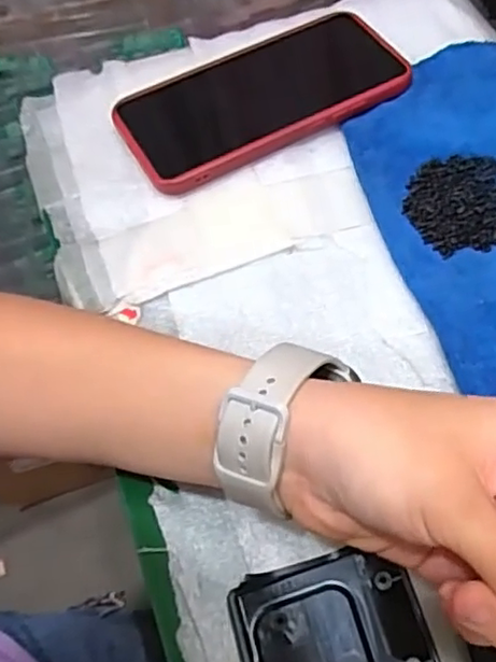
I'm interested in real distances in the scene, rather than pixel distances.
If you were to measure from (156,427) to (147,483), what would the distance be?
0.061 m

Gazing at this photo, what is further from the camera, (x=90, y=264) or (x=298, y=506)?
(x=90, y=264)

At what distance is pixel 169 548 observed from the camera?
11.55 inches

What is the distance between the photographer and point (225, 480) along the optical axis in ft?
0.770

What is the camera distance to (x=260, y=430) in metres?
0.224

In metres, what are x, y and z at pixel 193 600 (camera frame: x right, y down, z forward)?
(-0.019, 0.107, 0.278)

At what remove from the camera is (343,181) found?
37.5 centimetres

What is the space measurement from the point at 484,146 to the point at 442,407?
8.19 inches

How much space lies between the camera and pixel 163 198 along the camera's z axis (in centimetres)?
37.9

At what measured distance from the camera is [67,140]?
41.7 cm

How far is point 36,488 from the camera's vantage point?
1.087 meters

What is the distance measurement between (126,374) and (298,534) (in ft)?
0.312

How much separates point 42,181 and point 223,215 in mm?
110

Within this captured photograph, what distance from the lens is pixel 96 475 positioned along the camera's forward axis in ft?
3.762

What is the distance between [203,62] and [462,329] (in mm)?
232

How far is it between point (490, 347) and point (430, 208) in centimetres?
8.5

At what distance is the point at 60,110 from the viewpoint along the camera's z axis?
42.8 cm

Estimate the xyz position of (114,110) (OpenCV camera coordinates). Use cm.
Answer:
(-7.2, -12.6, 40.7)

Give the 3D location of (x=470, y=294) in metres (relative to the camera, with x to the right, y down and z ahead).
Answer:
(0.109, -0.018, 0.319)
